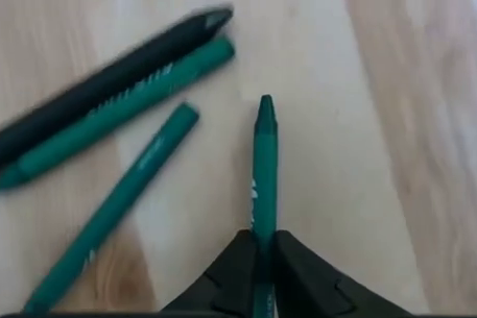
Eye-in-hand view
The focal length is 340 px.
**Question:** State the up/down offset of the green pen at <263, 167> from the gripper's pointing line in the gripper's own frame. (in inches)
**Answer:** up 1.1

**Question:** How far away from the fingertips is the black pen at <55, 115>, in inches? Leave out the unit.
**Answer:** 2.9

